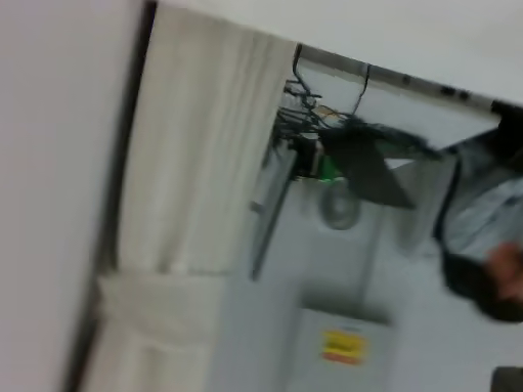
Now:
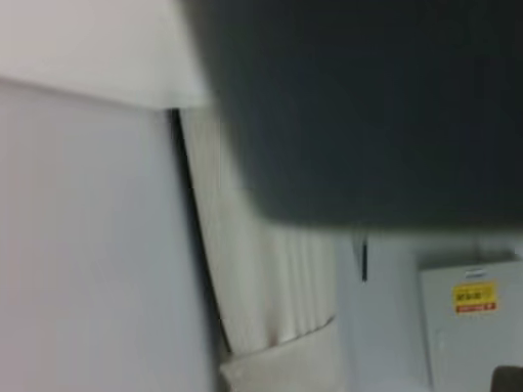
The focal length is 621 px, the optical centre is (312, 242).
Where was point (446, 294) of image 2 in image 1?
[319, 336]
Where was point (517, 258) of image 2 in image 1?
[390, 324]
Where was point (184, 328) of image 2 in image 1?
[82, 218]
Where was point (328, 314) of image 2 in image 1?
[222, 266]
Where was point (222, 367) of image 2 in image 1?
[100, 279]
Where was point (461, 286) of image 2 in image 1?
[334, 333]
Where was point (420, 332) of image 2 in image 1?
[282, 366]
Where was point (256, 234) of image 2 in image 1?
[183, 159]
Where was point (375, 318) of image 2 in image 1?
[244, 340]
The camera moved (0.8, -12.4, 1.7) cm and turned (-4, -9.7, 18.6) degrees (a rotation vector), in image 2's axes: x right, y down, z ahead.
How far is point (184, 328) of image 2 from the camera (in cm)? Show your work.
Same point in image 1: (82, 218)
Lens distortion: small
With the camera's turn undone = (82, 218) rotated by (4, 9.7, -18.6) degrees = (191, 232)
Shift in y = 232 - 328 = -96 px
Pixels from centre = 232 - 242 = -10 px
Depth = (focal length · move down - pixels from centre · move ahead) / shift = (621 · (-12.4) - (-10) · 1.7) / (-96) = (-7700.4 - (-17)) / (-96) = -7683.4 / (-96) = 80.0 cm
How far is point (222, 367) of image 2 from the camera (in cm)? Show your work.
Same point in image 1: (100, 279)
Lens distortion: small
With the camera's turn undone = (100, 279) rotated by (4, 9.7, -18.6) degrees = (226, 282)
Shift in y = 282 - 367 = -85 px
Pixels from centre = 282 - 242 = 40 px
Depth = (focal length · move down - pixels from centre · move ahead) / shift = (621 · (-12.4) - 40 · 1.7) / (-85) = (-7700.4 - 68) / (-85) = -7768.4 / (-85) = 91.4 cm
